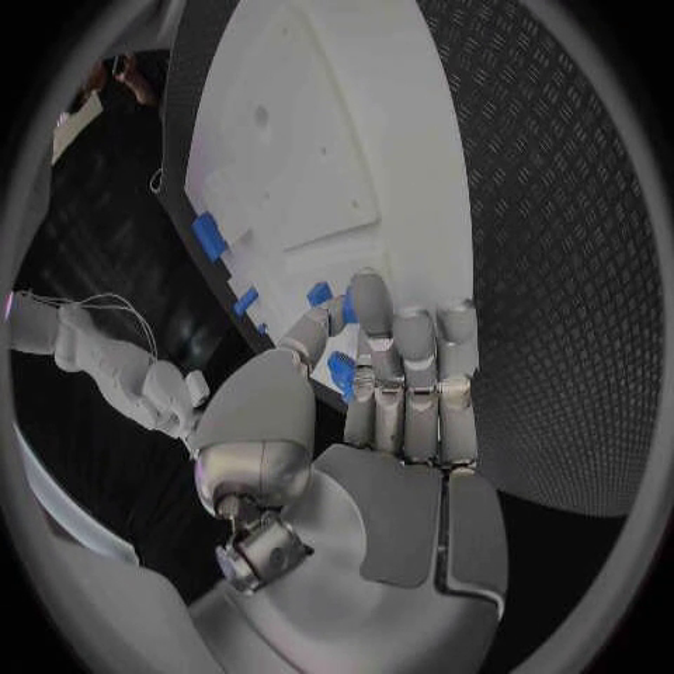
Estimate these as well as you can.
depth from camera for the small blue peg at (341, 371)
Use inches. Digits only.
9.0
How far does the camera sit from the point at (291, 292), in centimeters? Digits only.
21.4
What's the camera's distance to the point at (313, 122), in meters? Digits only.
0.080
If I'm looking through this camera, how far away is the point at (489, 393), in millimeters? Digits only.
131
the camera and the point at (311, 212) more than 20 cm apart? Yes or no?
no
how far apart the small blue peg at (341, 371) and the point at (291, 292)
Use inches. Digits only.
3.8
